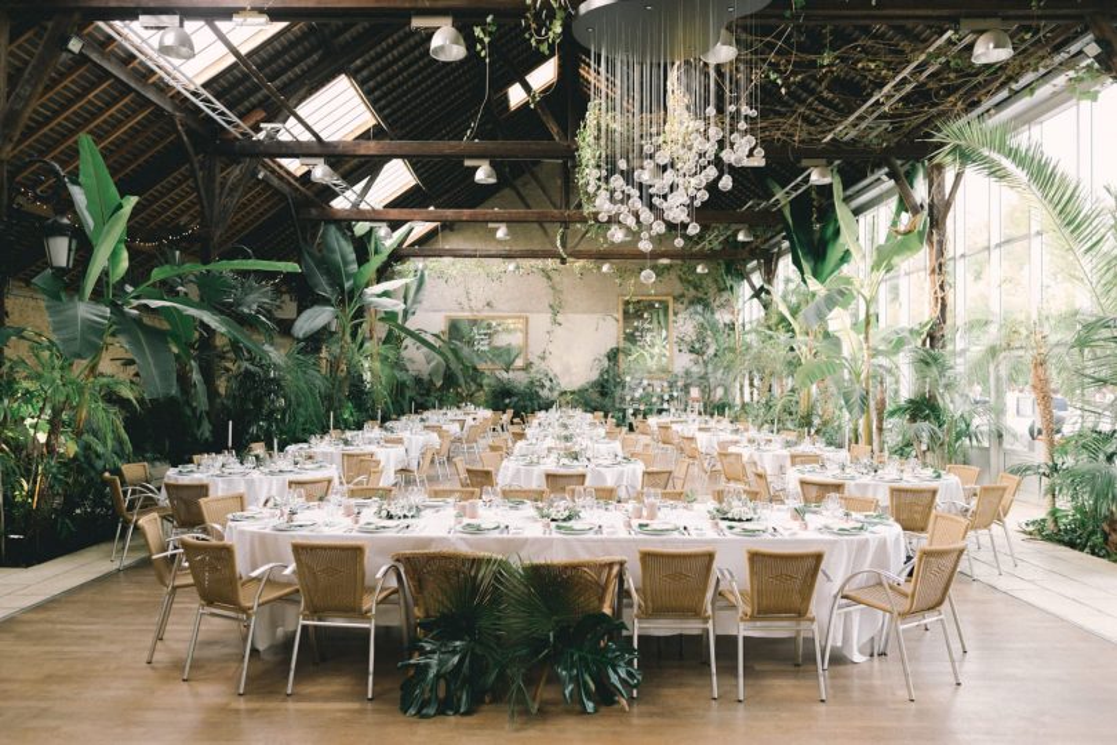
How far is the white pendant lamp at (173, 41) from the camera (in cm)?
591.8
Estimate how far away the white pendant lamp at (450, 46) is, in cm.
579.3
